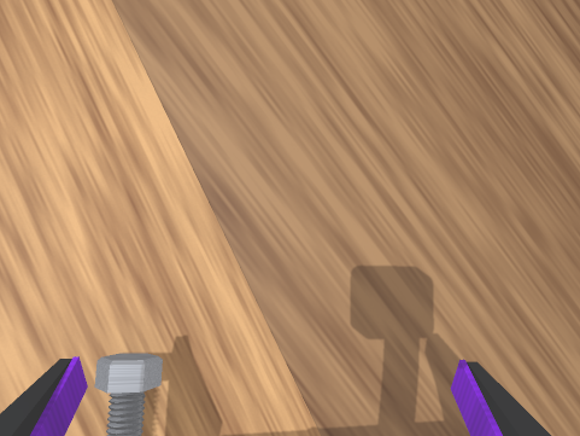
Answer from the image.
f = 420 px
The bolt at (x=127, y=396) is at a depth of 14.0 centimeters.
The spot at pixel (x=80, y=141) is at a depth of 16.3 centimeters.
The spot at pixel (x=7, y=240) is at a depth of 15.2 centimeters.
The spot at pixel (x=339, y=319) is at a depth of 17.9 centimeters.
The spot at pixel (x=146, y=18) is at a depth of 17.9 centimeters.
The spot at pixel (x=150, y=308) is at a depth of 16.0 centimeters.
